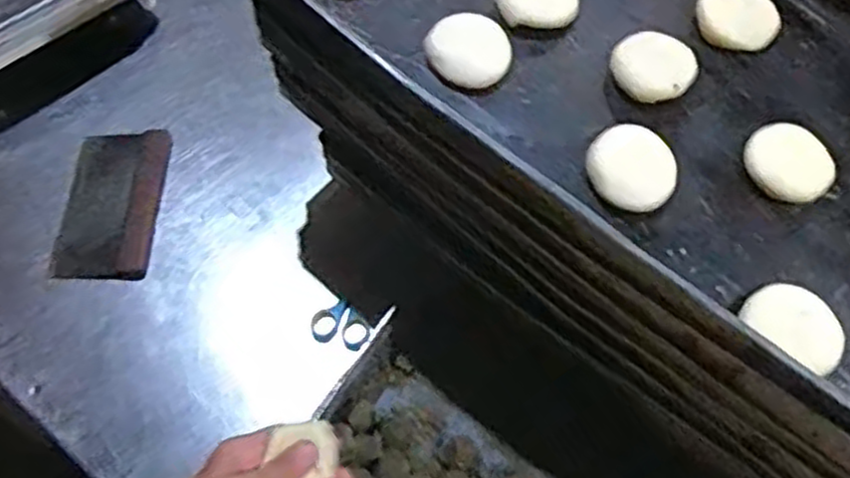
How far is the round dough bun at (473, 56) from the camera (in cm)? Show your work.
Edge pixels: (423, 49), (512, 49)
Actual span ≈ 7.6 cm
Span in the image = 512 − 423 = 89 px
Focal length ≈ 760 px
Distance = focal length × actual span ÷ span in the image = 760 × 7.6 ÷ 89 = 64.9 cm
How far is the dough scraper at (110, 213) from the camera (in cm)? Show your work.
Edge pixels: (125, 134), (95, 279)
Actual span ≈ 17.5 cm
Span in the image = √((125 − 95)² + (279 − 134)²) = 148 px
Distance = focal length × actual span ÷ span in the image = 760 × 17.5 ÷ 148 = 89.9 cm
